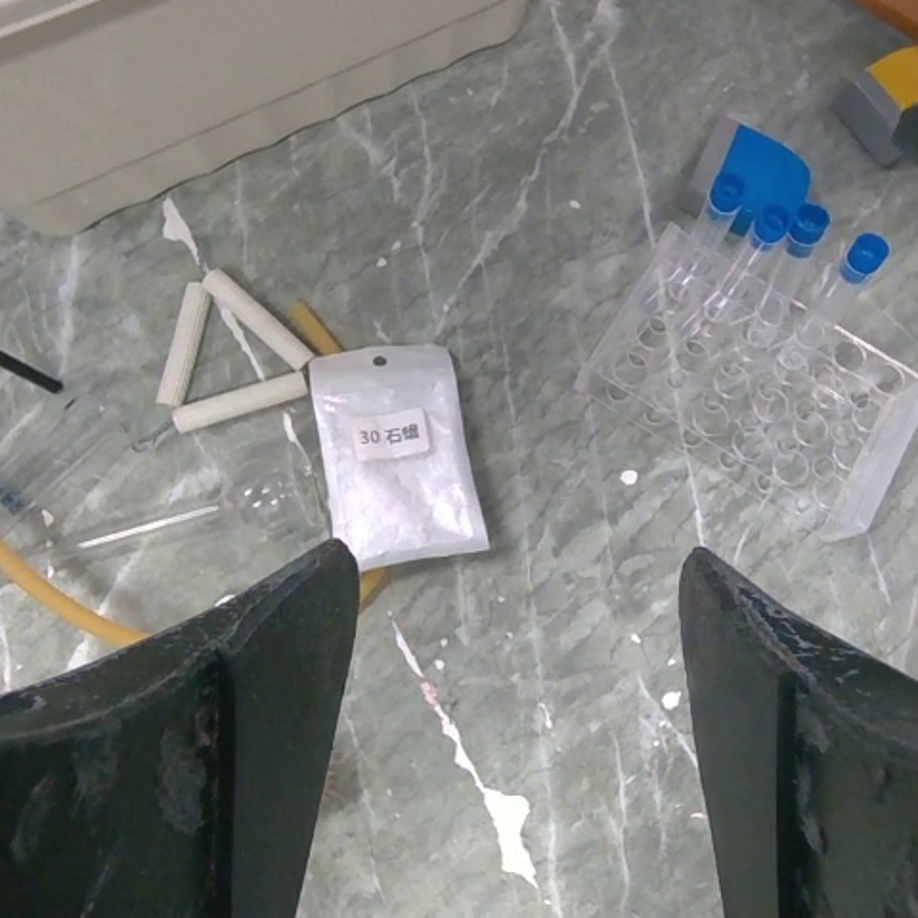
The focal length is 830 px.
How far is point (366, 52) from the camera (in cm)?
34.0
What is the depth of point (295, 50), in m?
0.316
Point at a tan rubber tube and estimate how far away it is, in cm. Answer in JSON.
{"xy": [83, 612], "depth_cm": 29.9}
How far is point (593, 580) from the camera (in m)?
0.349
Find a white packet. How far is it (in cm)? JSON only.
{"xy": [402, 498], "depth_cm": 32.7}
